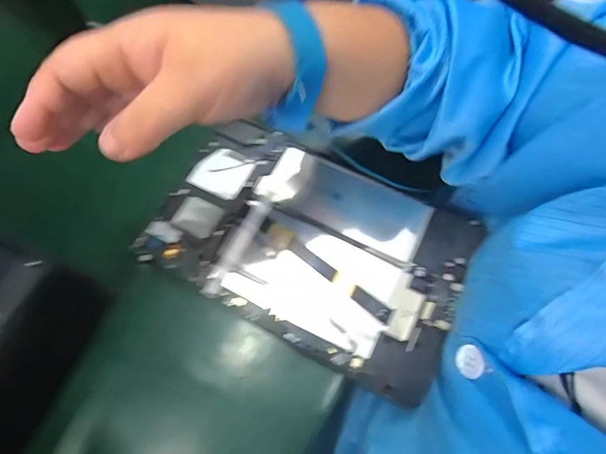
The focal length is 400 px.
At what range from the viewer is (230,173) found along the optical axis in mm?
335

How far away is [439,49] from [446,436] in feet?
0.729

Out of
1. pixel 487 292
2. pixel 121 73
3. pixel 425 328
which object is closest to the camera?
pixel 121 73

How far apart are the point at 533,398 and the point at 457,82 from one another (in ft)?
0.584

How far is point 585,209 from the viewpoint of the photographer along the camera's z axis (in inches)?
8.17

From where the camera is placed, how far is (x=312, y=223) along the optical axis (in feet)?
1.041

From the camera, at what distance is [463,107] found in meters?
0.250

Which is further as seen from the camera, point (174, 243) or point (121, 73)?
point (174, 243)

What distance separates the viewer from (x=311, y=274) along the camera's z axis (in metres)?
0.303

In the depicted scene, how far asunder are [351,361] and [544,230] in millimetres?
146

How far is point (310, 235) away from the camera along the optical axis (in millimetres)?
313

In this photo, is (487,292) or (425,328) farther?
(425,328)

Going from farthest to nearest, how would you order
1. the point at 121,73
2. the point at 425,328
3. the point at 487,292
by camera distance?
1. the point at 425,328
2. the point at 487,292
3. the point at 121,73

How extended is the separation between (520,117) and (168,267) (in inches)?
10.38

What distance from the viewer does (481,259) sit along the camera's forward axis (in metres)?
0.295

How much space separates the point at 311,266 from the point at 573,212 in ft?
0.557

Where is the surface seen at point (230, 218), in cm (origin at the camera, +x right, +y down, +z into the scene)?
(-5.7, -0.7, 31.9)

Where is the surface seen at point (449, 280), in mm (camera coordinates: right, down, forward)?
(109, 40, 298)

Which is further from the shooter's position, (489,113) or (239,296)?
(239,296)

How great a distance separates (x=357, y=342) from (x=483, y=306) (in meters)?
0.087

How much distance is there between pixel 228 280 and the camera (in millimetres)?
299

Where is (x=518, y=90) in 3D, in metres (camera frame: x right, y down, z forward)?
(0.134, -0.085, 0.249)

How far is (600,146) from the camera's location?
8.05 inches
